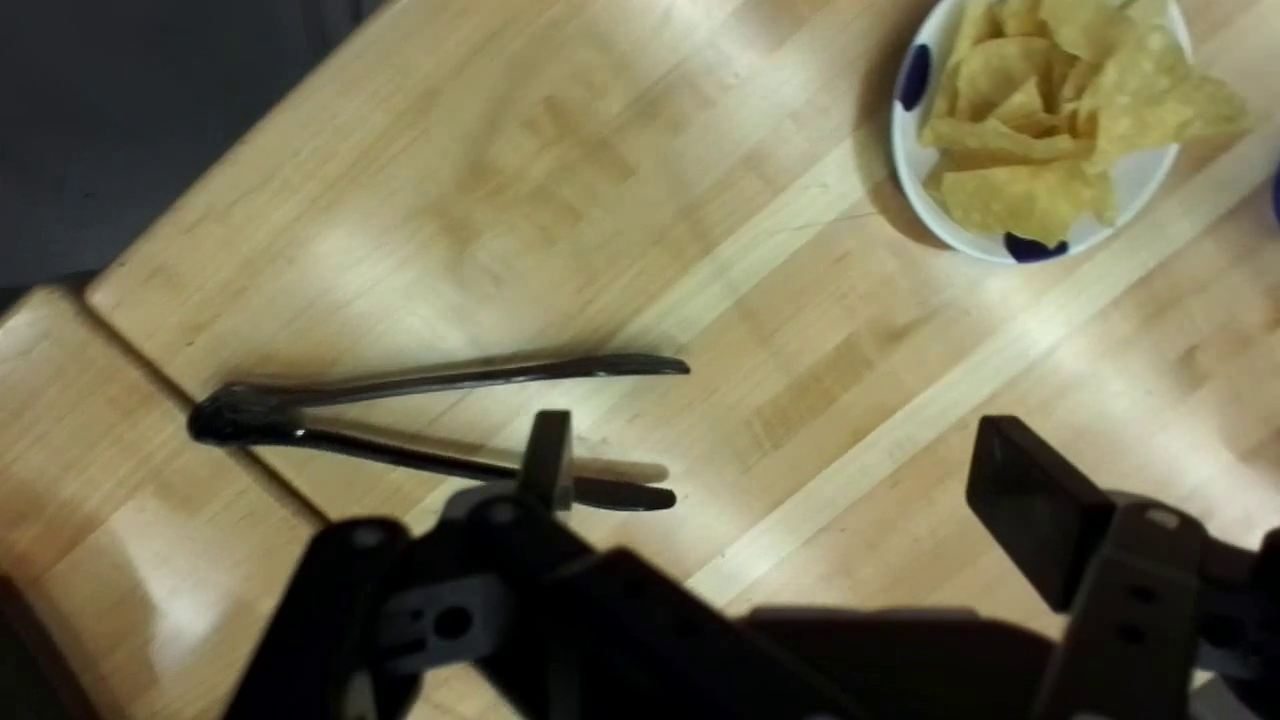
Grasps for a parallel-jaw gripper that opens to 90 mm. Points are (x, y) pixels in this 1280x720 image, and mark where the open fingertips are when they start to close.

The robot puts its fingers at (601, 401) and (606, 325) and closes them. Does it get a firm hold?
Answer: Yes

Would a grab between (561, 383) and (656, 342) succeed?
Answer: No

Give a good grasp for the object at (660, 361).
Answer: [[592, 333], [596, 394]]

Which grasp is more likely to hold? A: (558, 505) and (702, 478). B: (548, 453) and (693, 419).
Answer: A

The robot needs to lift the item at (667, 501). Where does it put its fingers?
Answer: [[631, 464], [631, 522]]

